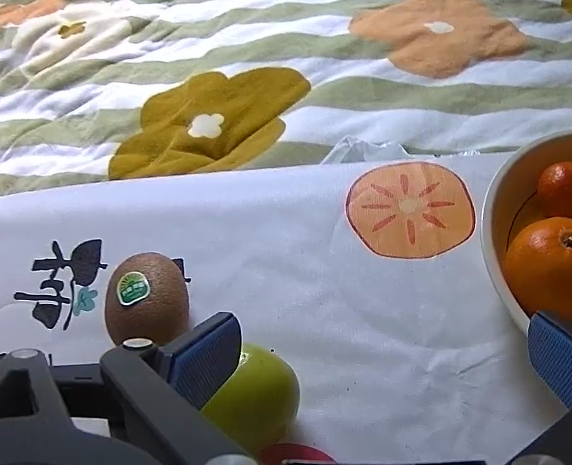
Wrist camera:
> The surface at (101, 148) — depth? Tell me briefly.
About 72.4 cm from the camera.
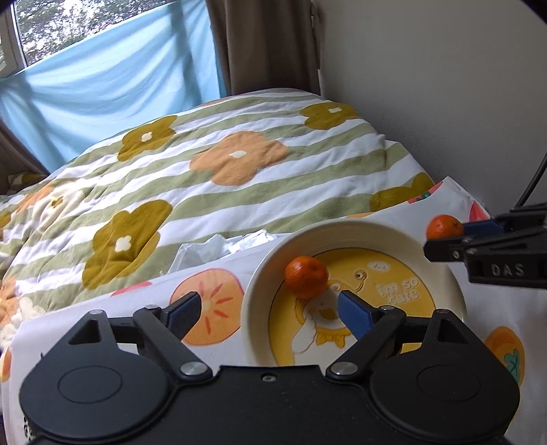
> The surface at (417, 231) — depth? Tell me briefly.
About 27.3 cm from the camera.
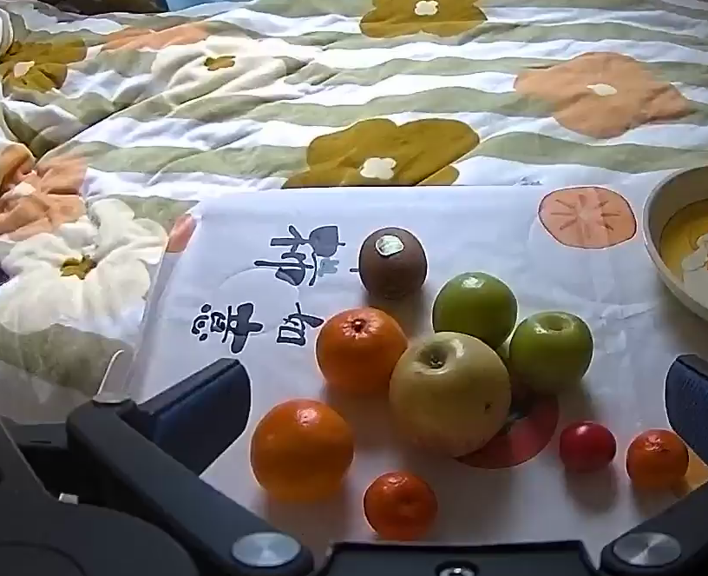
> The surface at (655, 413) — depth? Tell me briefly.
About 37.3 cm from the camera.
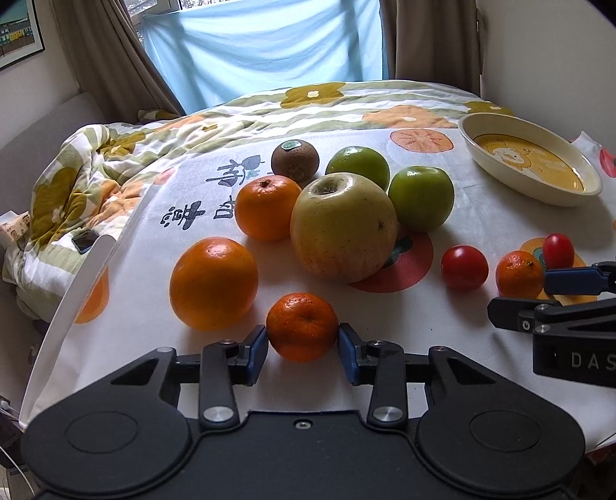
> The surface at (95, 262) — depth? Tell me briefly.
About 21.1 cm from the camera.
